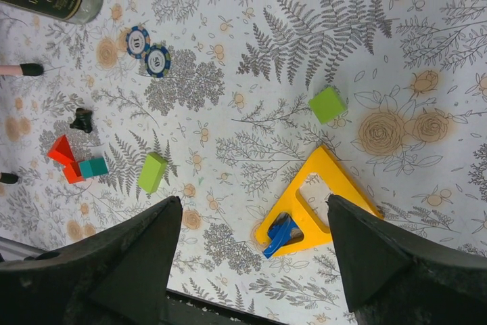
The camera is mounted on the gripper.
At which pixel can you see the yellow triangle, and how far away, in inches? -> (331, 183), 11.3 inches
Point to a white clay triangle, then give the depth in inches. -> Not in the image.
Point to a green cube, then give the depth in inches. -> (327, 103), 10.6 inches
